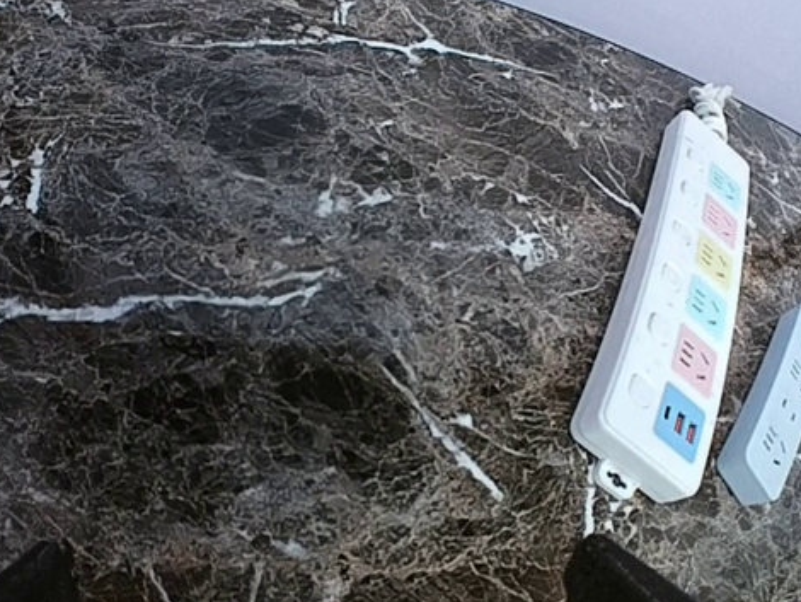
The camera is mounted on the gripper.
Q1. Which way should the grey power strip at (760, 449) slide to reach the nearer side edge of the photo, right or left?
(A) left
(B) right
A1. (B)

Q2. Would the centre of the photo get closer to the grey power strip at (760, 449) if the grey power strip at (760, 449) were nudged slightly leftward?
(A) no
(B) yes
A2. (B)

